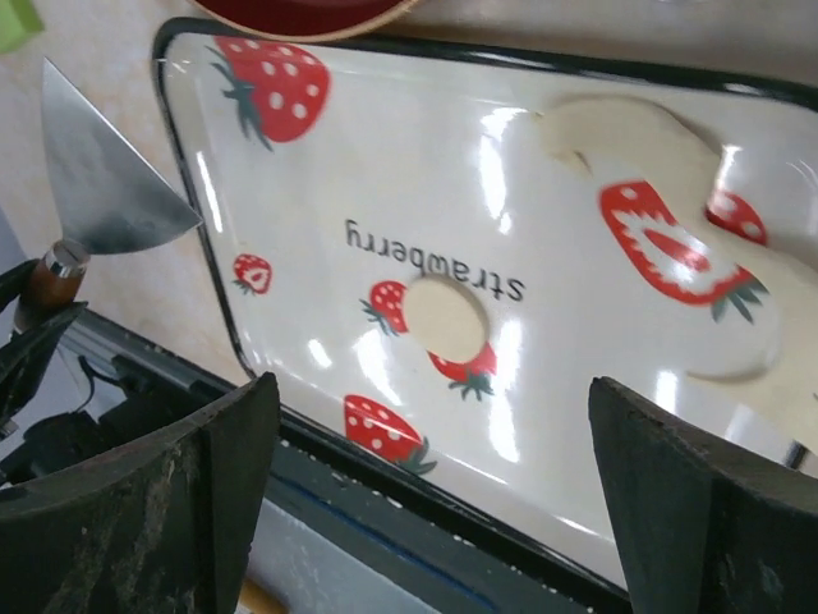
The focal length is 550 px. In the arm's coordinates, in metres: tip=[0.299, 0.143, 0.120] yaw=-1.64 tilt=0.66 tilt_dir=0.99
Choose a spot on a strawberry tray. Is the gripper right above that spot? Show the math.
Strawberry tray: at (371, 173)
Where the gripper would land: (582, 246)
Gap right in the picture ≈ -0.110 m
Gap up in the picture ≈ 0.009 m
Picture right, in the arm's axes = (cos(yaw), sin(yaw)) = (cos(-1.64), sin(-1.64)) = (-0.069, -0.998)
Picture up, in the arm's axes = (-sin(yaw), cos(yaw)) = (0.998, -0.069)
Move = gap right * picture right + gap up * picture up = -0.110 * (-0.069, -0.998) + 0.009 * (0.998, -0.069) = (0.017, 0.109) m
Goal = tip + move = (0.299, 0.143) + (0.017, 0.109) = (0.316, 0.252) m
Length of the move = sqrt(0.017^2 + 0.109^2) = 0.110 m
Lined up (within 0.02 m)? 0.110 >= 0.02, so no
